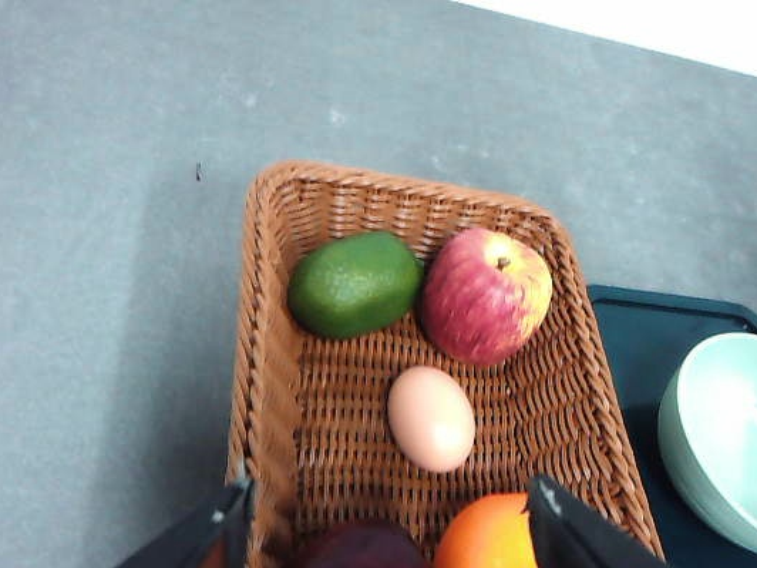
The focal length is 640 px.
- In the wrist camera's frame, what's the left/right, up/down and forward/back translation from the red apple at pixel (487,292) to the egg at pixel (430,413)?
- 1.2 in to the left, 2.5 in down, 0.5 in back.
- Direction check: does moving the red apple to the basket at pixel (310,437) mean going left or right in the image?
- Left.
- Hey, can you tell me if the egg is wider than 2.9 in? Reply YES or NO.
- NO.
- Is the red apple less than 5 in wide from edge to edge? Reply YES or NO.
- YES.
- Against the basket at pixel (310,437), is the red apple down or up in the picture?
- Up.
